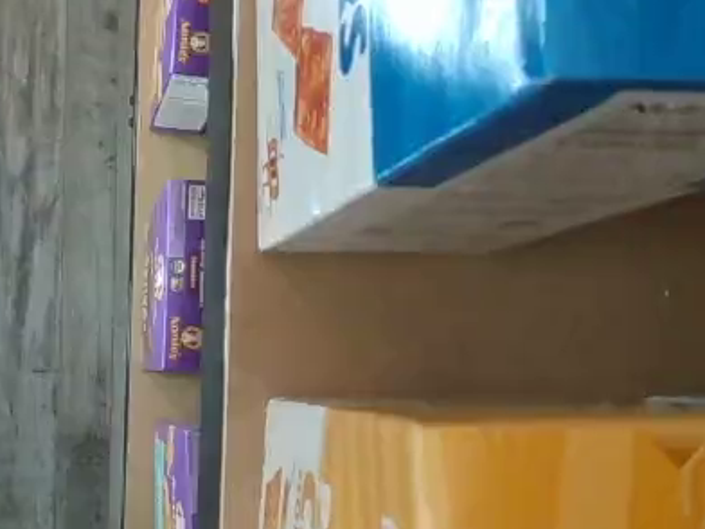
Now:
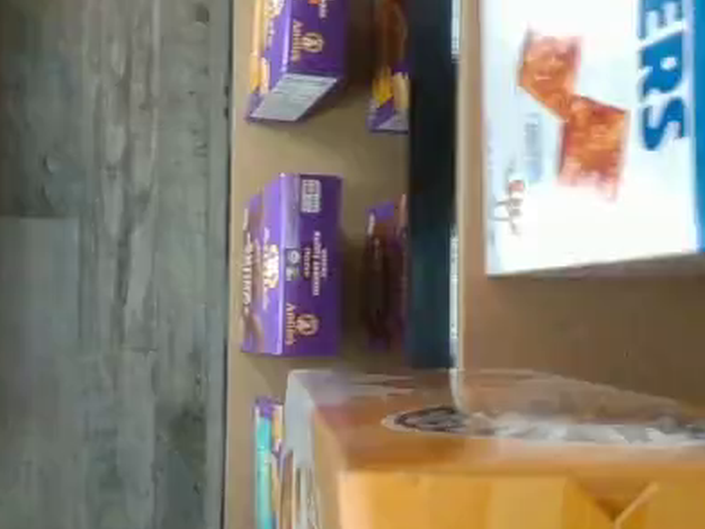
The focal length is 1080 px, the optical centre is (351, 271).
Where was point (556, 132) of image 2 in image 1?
[293, 75]
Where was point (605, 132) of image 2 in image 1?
[319, 63]
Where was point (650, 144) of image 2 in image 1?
[345, 68]
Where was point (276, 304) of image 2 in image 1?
[161, 318]
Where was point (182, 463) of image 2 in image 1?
[84, 491]
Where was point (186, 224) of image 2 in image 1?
[91, 240]
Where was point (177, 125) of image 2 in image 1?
[82, 137]
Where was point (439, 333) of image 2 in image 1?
[221, 319]
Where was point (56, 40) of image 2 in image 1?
out of view
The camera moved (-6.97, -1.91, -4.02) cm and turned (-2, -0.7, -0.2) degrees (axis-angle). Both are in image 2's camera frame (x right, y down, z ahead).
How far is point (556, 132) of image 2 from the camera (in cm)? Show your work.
In image 1: (293, 75)
Lens distortion: small
With the camera's turn undone = (293, 75) rotated by (2, 0.7, 0.2) degrees = (307, 36)
Parallax in x = 307 − 556 = -249 px
Pixels from centre = 307 − 351 = -44 px
Depth = (focal length × move right − pixels from centre × move ahead) ÷ parallax = (1080 × (-6.97) − (-44) × (-4.02)) ÷ (-249) = (-7527.6 − 176.88) ÷ (-249) = -7704.48 ÷ (-249) = 30.9 cm
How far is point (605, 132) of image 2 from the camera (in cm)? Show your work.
In image 1: (319, 63)
Lens distortion: small
With the camera's turn undone = (319, 63) rotated by (2, 0.7, 0.2) degrees = (333, 24)
Parallax in x = 333 − 605 = -272 px
Pixels from centre = 333 − 351 = -18 px
Depth = (focal length × move right − pixels from centre × move ahead) ÷ parallax = (1080 × (-6.97) − (-18) × (-4.02)) ÷ (-272) = (-7527.6 − 72.36) ÷ (-272) = -7599.96 ÷ (-272) = 27.9 cm
